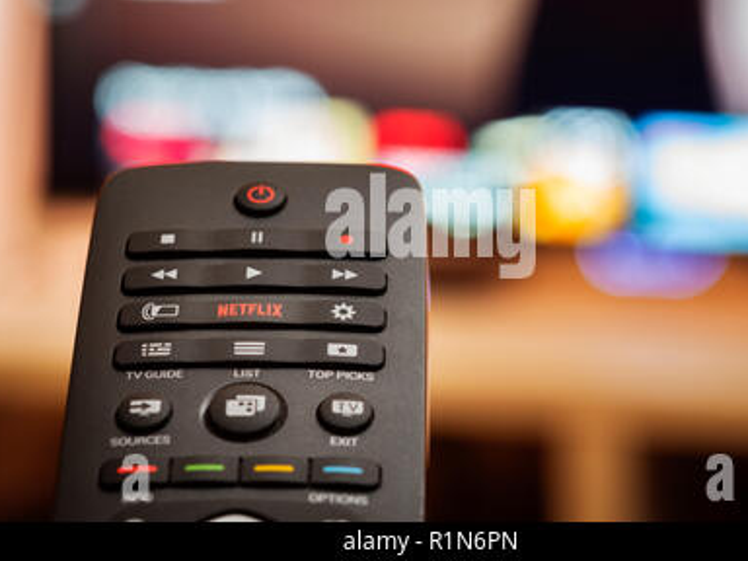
sensor-to-rubber button row seen at [246, 472] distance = 18.0 cm
sensor-to-black tv remote control distance = 18.7 cm
sensor-to-spot at [283, 316] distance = 18.9 cm
